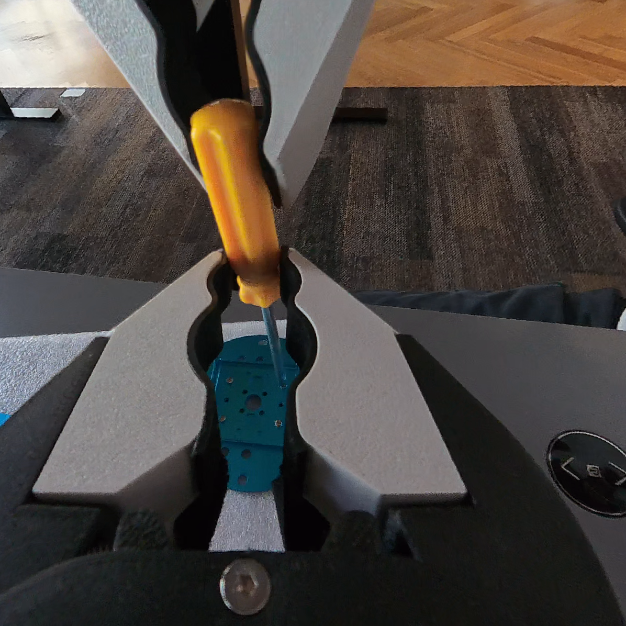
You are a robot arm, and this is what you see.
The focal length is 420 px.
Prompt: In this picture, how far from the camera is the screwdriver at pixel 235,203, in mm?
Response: 109 mm

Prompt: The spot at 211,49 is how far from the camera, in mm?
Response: 146 mm

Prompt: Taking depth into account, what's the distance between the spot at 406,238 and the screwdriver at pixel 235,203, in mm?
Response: 1212 mm

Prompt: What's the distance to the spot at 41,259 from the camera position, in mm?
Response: 1220 mm

